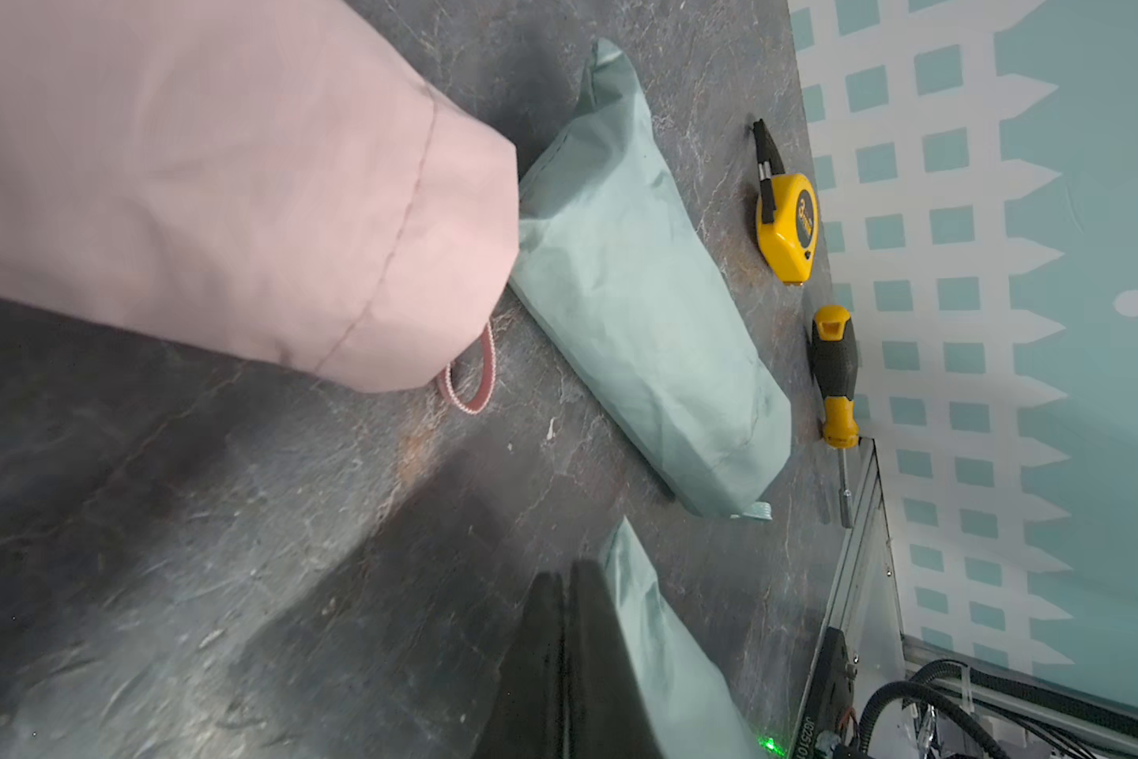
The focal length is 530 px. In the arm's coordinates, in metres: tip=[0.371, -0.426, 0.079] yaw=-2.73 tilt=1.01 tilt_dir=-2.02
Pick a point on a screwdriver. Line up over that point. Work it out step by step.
Screwdriver: at (830, 347)
Spot straight below the gripper: (373, 536)
Offset right in the image ≈ 0.365 m
Offset up in the image ≈ 0.053 m
Image right, in the arm's axes = (cos(yaw), sin(yaw)) = (cos(-2.73), sin(-2.73)) = (-0.916, -0.400)
Image up, in the arm's axes = (-sin(yaw), cos(yaw)) = (0.400, -0.916)
Move = offset right * image right + offset up * image up = 0.365 * (-0.916, -0.400) + 0.053 * (0.400, -0.916) = (-0.313, -0.195) m
Target = tip + move = (0.371, -0.426) + (-0.313, -0.195) = (0.058, -0.621) m
Length of the move = sqrt((-0.313)^2 + (-0.195)^2) = 0.369 m
Lined up to begin with (within 0.02 m)? 0.369 >= 0.02, so no
